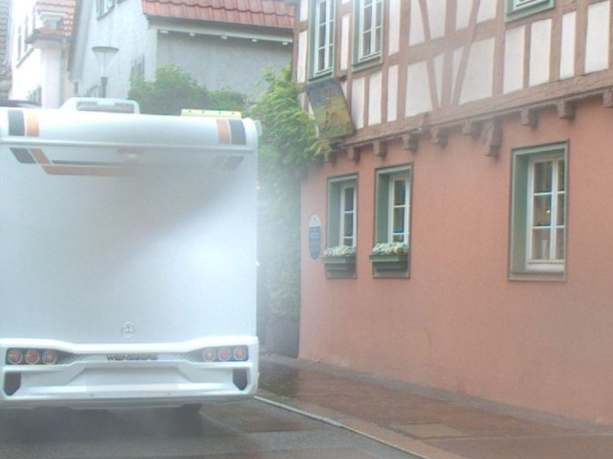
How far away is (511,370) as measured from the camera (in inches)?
572

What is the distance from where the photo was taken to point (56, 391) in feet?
35.7

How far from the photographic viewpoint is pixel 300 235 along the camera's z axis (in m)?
20.5

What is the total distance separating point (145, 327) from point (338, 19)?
853 centimetres

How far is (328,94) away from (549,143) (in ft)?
16.3

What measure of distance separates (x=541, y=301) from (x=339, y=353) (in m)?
5.29

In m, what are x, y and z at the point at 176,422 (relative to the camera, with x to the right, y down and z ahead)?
(-1.05, 1.48, 11.16)

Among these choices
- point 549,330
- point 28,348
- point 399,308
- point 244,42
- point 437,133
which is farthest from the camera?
point 244,42

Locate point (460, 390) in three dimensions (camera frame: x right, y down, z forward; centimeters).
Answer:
(173, 172, 1554)

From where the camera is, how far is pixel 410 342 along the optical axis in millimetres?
16849

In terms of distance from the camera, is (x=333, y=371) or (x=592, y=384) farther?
(x=333, y=371)

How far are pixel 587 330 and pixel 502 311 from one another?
159 cm

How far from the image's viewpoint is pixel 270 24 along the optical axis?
91.8ft

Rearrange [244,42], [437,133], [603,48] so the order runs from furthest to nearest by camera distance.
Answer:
[244,42] > [437,133] > [603,48]

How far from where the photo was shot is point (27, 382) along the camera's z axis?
425 inches

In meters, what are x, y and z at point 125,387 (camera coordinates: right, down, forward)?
(-1.43, 1.19, 11.04)

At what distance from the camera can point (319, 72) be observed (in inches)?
772

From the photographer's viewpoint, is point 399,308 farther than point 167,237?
Yes

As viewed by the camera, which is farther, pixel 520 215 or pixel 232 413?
pixel 520 215

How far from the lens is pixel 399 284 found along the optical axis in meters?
17.2

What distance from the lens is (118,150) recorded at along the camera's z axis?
36.6 ft

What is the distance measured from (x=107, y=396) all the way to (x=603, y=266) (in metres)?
4.96

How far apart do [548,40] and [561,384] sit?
10.7 feet
